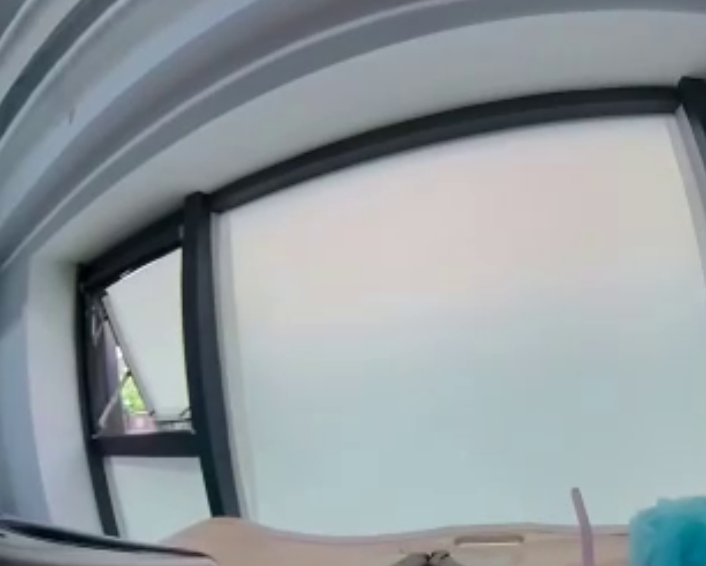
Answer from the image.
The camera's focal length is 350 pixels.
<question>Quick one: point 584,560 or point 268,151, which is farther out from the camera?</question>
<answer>point 268,151</answer>
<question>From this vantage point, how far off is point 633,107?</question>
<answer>approx. 0.790 m</answer>
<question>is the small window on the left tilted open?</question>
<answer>yes, it is</answer>
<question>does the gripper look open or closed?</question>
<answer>can't tell from this view</answer>
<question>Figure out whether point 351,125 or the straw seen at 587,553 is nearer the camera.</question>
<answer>the straw seen at 587,553</answer>
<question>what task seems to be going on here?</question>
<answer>not clear from this view</answer>
